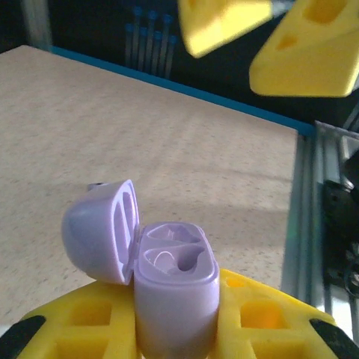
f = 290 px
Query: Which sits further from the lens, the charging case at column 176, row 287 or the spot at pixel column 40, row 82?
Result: the spot at pixel column 40, row 82
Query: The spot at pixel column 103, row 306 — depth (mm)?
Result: 67 mm
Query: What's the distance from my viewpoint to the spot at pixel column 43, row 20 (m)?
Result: 0.723 m
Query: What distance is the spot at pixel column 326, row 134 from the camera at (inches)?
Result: 24.8 in
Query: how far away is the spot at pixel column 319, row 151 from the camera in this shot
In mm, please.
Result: 578 mm
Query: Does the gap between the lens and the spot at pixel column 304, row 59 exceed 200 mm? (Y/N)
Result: N
